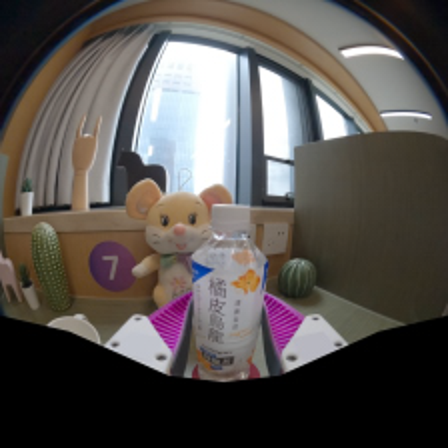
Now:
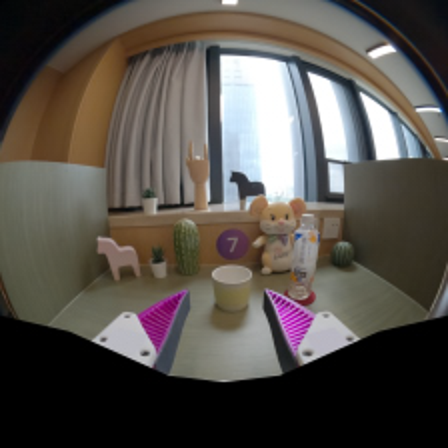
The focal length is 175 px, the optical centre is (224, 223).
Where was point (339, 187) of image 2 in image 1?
[279, 190]
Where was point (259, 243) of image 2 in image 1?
[143, 267]
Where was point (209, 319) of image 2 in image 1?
out of view
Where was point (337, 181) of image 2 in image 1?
[276, 183]
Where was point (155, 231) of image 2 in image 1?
[27, 239]
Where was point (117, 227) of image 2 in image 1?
[5, 231]
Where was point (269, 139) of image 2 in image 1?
[196, 130]
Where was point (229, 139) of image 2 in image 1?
[147, 127]
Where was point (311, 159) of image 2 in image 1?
[245, 155]
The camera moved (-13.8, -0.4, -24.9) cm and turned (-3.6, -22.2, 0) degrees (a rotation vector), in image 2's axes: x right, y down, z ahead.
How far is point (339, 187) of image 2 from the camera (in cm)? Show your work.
Match in image 1: (279, 190)
Lens distortion: too large to triangulate
Depth by eye ≈ 118.6 cm
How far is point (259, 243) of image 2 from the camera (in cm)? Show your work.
Match in image 1: (143, 267)
Lens distortion: too large to triangulate
Depth by eye ≈ 56.2 cm
